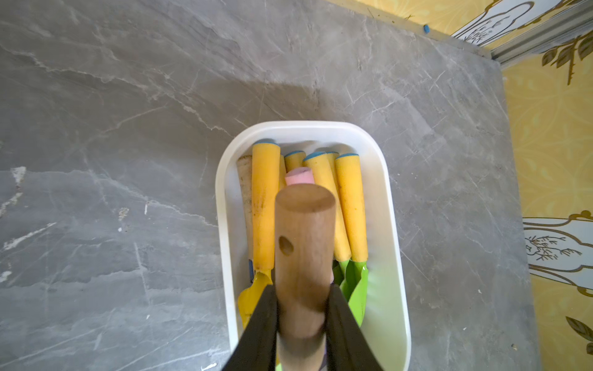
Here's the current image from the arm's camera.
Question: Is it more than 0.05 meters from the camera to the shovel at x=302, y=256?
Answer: Yes

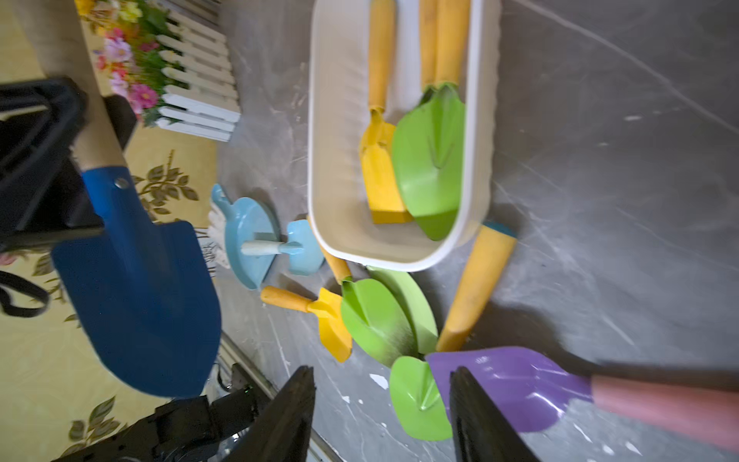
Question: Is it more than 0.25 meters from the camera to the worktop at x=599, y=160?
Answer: No

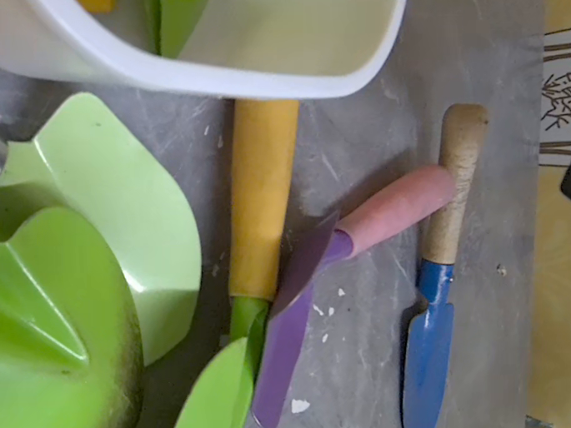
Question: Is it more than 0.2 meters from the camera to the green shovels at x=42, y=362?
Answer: No

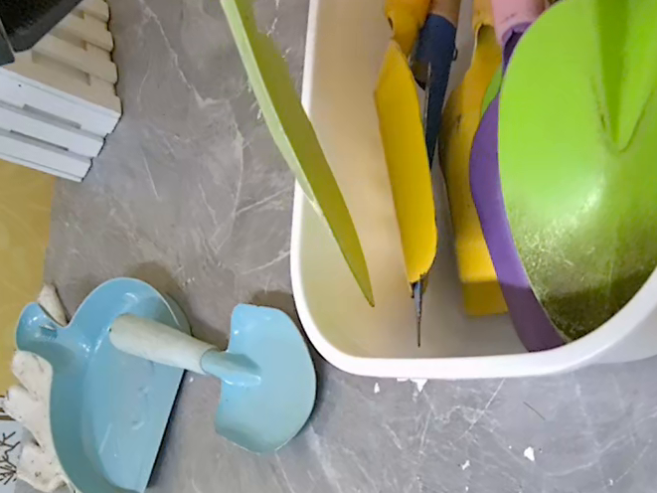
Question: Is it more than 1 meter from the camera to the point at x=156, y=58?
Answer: No

